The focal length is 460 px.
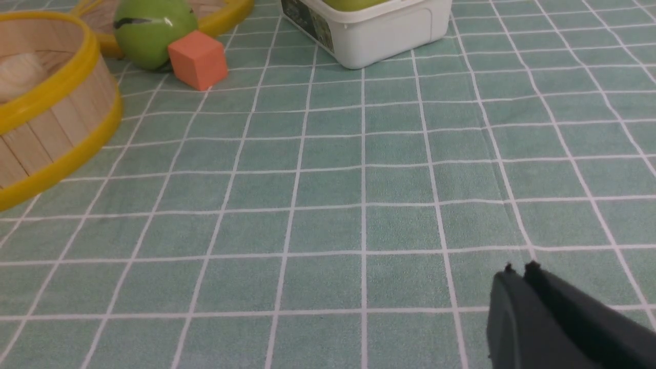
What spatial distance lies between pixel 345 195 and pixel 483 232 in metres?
0.091

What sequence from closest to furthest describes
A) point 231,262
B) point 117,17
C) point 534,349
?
point 534,349 < point 231,262 < point 117,17

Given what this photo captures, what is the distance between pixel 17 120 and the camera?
1.026 ft

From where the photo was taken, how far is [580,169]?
0.312 m

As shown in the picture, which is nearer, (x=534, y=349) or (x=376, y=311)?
(x=534, y=349)

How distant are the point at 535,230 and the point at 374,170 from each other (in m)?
0.112

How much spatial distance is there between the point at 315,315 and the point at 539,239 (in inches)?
5.41

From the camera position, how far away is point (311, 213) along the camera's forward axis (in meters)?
0.303

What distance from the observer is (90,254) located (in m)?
0.294

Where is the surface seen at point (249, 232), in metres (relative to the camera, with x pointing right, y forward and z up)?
(-0.056, 0.297, -0.025)

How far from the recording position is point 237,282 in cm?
26.9

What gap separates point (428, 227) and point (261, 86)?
223mm

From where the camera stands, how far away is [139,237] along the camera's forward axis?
30.2 centimetres

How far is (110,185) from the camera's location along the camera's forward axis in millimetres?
342

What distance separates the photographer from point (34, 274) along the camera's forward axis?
287mm

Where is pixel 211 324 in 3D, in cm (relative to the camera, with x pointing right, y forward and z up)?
(-6.8, 25.0, -7.1)

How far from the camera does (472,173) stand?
319mm

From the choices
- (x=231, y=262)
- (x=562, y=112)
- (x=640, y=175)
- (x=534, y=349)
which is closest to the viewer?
(x=534, y=349)

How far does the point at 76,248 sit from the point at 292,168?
0.150m

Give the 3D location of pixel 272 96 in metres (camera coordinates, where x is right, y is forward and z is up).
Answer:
(-0.058, 0.413, 0.086)

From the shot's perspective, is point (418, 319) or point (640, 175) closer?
point (418, 319)

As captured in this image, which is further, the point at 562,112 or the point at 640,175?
the point at 562,112

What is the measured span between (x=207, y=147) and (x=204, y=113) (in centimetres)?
5.1
